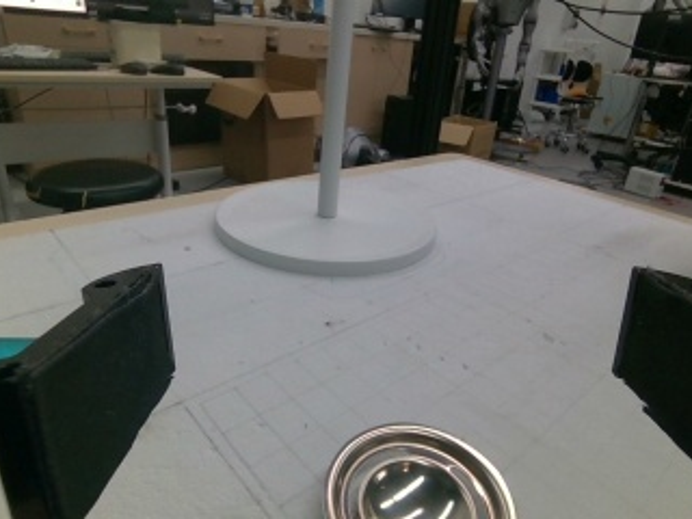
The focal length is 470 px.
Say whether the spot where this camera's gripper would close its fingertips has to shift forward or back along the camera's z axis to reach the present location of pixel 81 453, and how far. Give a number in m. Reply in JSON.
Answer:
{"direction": "back", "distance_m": 0.055}

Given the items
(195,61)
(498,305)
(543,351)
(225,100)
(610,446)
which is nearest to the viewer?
(610,446)

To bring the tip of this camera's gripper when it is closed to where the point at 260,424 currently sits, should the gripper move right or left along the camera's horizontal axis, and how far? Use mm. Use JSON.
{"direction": "left", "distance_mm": 50}

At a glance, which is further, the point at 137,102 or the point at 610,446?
the point at 137,102

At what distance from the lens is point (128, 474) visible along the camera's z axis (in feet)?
0.634

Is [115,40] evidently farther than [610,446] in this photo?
Yes

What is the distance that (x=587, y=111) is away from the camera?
456.0 cm

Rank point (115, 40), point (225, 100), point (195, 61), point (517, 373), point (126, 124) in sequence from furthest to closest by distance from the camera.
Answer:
point (195, 61) > point (225, 100) > point (126, 124) > point (115, 40) > point (517, 373)

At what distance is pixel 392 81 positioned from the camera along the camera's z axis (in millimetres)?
3400

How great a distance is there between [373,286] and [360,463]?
16.6 centimetres

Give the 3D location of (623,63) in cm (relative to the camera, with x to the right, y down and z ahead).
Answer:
(236.9, -167.0, 397.3)

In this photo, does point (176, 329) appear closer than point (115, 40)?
Yes

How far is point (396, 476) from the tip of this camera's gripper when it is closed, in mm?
123

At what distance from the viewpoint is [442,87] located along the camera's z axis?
95.76 inches

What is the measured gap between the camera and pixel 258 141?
2.380 metres

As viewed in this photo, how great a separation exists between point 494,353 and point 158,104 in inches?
77.18

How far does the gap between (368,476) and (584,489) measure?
0.096m

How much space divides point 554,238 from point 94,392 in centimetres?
48.7

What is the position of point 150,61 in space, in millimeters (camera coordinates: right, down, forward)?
(-693, -701, 1654)

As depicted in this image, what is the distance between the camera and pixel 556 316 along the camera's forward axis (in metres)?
0.339

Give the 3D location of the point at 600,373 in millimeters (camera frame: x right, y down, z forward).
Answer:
(153, 69, 282)

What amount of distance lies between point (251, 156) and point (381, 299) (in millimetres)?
2272

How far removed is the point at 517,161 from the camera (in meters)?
3.550

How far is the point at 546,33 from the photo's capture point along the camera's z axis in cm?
453.2

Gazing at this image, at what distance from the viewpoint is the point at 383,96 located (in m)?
3.377

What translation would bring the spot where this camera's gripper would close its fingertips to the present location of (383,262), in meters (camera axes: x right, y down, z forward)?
(0.021, -0.005, 0.264)

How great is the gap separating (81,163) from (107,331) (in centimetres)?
141.6
